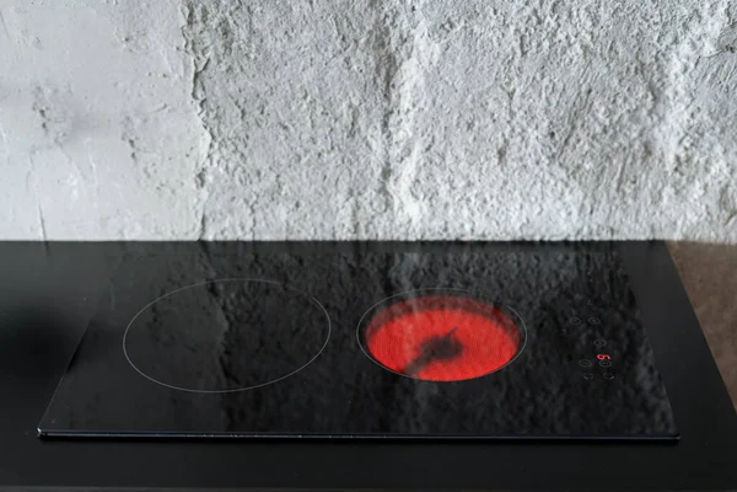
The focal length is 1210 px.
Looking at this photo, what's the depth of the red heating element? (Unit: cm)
108.1 centimetres.
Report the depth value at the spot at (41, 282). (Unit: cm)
119.0 centimetres.
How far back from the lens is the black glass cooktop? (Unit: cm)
106.8 centimetres.
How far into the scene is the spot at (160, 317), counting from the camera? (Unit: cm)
112.3 centimetres.
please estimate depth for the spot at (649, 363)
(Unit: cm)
103.5 centimetres.
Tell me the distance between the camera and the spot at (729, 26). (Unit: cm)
111.3 centimetres.
